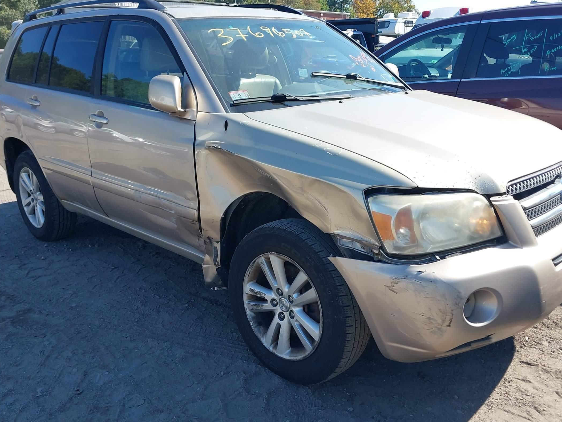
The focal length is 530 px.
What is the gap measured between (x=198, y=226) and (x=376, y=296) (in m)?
1.28

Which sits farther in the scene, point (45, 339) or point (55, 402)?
point (45, 339)

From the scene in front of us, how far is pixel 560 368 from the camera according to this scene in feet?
9.31

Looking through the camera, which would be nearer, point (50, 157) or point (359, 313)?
point (359, 313)

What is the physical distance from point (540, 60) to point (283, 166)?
10.7ft

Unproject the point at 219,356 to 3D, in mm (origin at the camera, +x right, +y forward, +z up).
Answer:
(-352, 3099, -837)

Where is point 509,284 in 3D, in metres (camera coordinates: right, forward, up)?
(0.96, 2.23, -0.31)

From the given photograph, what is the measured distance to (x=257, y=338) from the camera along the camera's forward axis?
2.90m

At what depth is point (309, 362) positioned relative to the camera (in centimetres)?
265

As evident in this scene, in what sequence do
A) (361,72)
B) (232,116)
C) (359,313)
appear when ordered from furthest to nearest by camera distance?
(361,72)
(232,116)
(359,313)

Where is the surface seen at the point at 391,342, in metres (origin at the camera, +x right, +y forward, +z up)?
(0.48, 2.33, -0.57)

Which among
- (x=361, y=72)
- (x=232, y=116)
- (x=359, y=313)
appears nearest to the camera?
(x=359, y=313)

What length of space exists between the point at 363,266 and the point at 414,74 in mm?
3775

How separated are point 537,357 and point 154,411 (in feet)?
6.80

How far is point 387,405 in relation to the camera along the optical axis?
2629 mm

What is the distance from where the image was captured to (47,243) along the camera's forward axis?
16.3 ft

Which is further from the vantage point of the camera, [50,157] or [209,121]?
[50,157]

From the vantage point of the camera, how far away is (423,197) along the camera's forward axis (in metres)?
2.26

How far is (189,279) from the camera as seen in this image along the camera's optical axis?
13.5 feet

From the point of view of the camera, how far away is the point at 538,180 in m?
2.56

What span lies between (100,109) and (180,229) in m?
1.12

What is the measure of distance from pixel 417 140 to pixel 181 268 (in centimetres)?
242

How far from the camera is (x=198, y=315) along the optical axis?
3.58 meters
